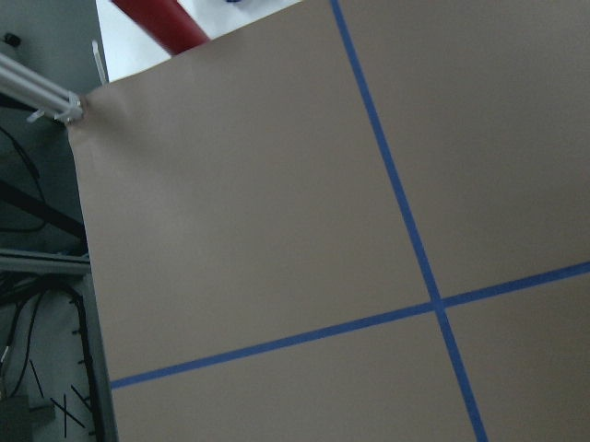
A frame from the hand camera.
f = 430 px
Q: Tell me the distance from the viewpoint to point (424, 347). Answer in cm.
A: The depth is 43.2 cm.
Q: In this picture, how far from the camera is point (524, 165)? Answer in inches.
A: Its depth is about 17.0 in.
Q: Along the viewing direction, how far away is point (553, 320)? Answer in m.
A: Roughly 0.405 m from the viewpoint.
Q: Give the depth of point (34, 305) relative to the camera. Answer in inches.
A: Estimated at 56.1 in.
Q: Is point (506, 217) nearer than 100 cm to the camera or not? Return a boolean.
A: True
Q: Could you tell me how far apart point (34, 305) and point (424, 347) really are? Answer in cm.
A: I get 141.7 cm.
